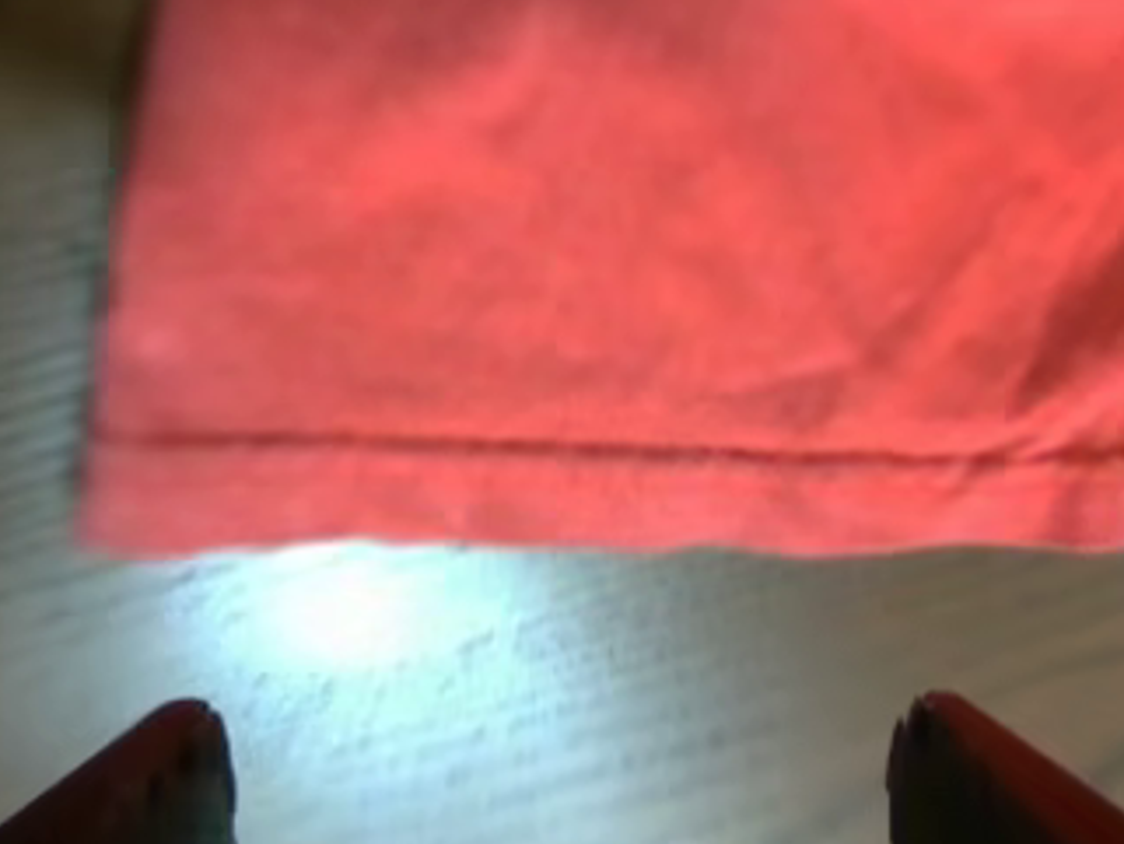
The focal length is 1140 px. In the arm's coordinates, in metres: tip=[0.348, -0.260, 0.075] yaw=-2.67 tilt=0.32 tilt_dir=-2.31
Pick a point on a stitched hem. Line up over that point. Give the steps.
Stitched hem: pixel (211, 492)
Where the gripper would land: (394, 399)
Gap right in the picture ≈ -0.027 m
Gap up in the picture ≈ -0.012 m
Picture right, in the arm's axes = (cos(yaw), sin(yaw)) = (cos(-2.67), sin(-2.67)) = (-0.891, -0.454)
Picture up, in the arm's axes = (-sin(yaw), cos(yaw)) = (0.454, -0.891)
Move = gap right × picture right + gap up × picture up = -0.027 × (-0.891, -0.454) + (-0.012) × (0.454, -0.891) = (0.019, 0.023) m
Target = tip + move = (0.348, -0.260) + (0.019, 0.023) = (0.367, -0.237) m
Distance to move = √(0.019² + 0.023²) = 0.030 m
Lined up to begin with (within 0.02 m)? 0.030 ≥ 0.02, so no
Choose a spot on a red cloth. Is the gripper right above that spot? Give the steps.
Red cloth: pixel (793, 85)
Where the gripper would land: (394, 399)
Gap right in the picture ≈ 0.060 m
Gap up in the picture ≈ 0.045 m
Picture right, in the arm's axes = (cos(yaw), sin(yaw)) = (cos(-2.67), sin(-2.67)) = (-0.891, -0.454)
Picture up, in the arm's axes = (-sin(yaw), cos(yaw)) = (0.454, -0.891)
Move = gap right × picture right + gap up × picture up = 0.060 × (-0.891, -0.454) + 0.045 × (0.454, -0.891) = (-0.033, -0.067) m
Target = tip + move = (0.348, -0.260) + (-0.033, -0.067) = (0.315, -0.327) m
Distance to move = √((-0.033)² + (-0.067)²) = 0.075 m
Lined up (within 0.02 m)? 0.075 ≥ 0.02, so no
